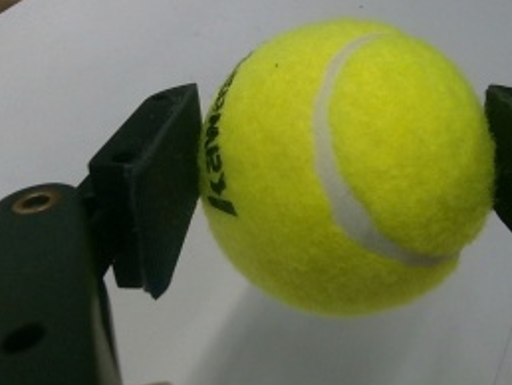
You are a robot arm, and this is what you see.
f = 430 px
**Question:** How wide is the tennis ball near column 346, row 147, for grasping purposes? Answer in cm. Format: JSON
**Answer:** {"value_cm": 6.6}

